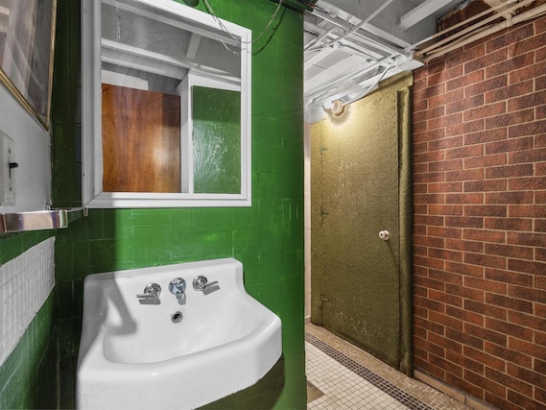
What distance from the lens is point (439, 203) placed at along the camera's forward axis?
1.86 meters

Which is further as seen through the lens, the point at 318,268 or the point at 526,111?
the point at 318,268

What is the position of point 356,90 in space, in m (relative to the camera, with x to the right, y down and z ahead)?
(0.69, -0.94, 2.29)

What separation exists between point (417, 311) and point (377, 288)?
32 centimetres

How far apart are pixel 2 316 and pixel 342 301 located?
2434 millimetres

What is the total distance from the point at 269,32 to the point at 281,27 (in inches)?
3.1

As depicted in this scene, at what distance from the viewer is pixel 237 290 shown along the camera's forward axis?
1181 mm

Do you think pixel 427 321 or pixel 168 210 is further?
pixel 427 321

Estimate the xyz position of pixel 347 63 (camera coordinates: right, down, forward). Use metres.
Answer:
(0.62, -1.17, 2.32)

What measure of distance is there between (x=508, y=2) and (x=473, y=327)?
5.88ft

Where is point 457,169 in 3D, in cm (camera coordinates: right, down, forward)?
(118, -23, 175)

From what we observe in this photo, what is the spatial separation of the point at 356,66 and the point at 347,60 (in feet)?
0.55

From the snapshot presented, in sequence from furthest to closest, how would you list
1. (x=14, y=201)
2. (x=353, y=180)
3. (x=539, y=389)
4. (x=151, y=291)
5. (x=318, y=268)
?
(x=318, y=268) → (x=353, y=180) → (x=539, y=389) → (x=151, y=291) → (x=14, y=201)

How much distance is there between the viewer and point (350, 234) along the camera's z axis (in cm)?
244

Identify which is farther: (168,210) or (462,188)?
(462,188)

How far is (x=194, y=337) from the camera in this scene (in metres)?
1.07

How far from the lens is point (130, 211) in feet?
3.59

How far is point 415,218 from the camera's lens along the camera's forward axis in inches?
79.5

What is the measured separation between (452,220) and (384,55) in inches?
47.7

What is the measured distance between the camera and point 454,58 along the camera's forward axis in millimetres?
1747

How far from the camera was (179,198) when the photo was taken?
118cm

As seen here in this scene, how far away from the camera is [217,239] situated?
4.11ft

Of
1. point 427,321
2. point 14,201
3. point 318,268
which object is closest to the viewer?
point 14,201
